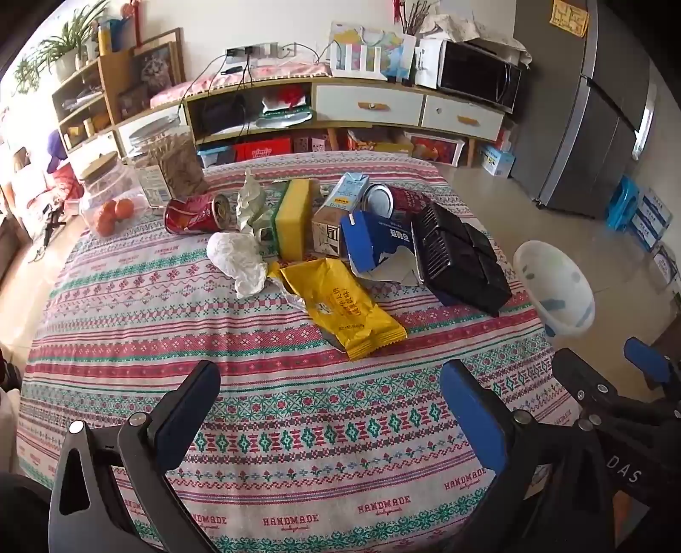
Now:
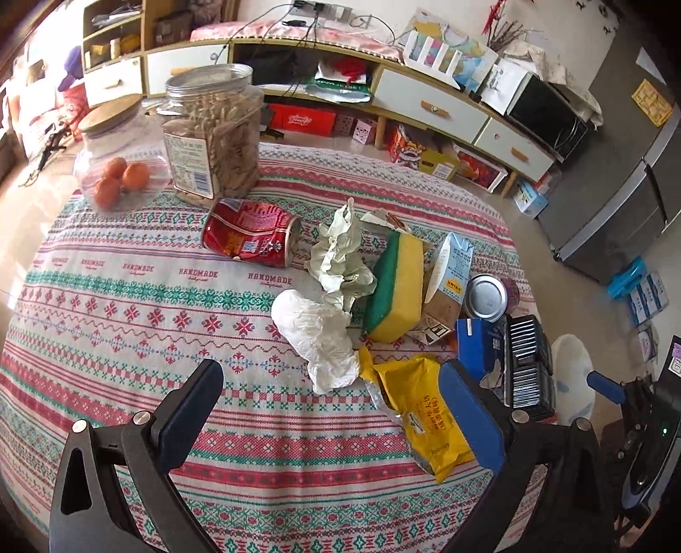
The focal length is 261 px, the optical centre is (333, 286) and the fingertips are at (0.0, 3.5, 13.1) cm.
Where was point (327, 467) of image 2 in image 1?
[250, 357]
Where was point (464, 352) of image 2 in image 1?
[351, 238]
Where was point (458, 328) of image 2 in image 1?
[343, 223]
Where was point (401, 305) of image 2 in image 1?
[283, 215]
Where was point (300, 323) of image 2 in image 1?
[218, 247]
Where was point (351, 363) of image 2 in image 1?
[259, 268]
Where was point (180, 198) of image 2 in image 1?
[155, 214]
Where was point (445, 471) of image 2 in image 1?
[360, 348]
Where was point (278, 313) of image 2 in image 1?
[207, 248]
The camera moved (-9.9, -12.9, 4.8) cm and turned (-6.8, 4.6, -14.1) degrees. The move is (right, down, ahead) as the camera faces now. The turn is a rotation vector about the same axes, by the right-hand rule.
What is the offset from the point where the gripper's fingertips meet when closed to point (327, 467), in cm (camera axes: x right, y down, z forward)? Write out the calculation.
Match in image 1: (250, 357)
Lens distortion: too large to triangulate
Depth ~ 17.1 cm
Right of the camera ~ -0.4 cm
Down from the camera ~ 14.4 cm
Offset = (right, down, depth) - fingertips = (-0.4, 14.4, 17.1) - (0.0, 3.5, 13.1) = (-0.4, 10.9, 4.0) cm
If I closed now, would that point be between the fingertips? no
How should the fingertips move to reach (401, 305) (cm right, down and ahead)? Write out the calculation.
Match in image 1: (283, 215)
Lens distortion: small
With the camera's turn undone = (283, 215) rotated by (6.8, -4.6, 14.1) degrees = (282, 166)
Disparity in y = 166 - 305 = -139 px
Pixels from centre = 166 - 286 = -120 px
Depth = (focal length * move down - pixels from centre * move ahead) / disparity = (261 * (-12.9) - (-120) * 4.8) / (-139) = (-3366.9 - (-576)) / (-139) = -2790.9 / (-139) = 20.1 cm
Right of the camera ~ 5.4 cm
Down from the camera ~ 1.4 cm
Offset = (right, down, depth) - fingertips = (5.4, 1.4, 20.1) - (0.0, 3.5, 13.1) = (5.4, -2.1, 7.0) cm
If I closed now, would that point be between the fingertips? no
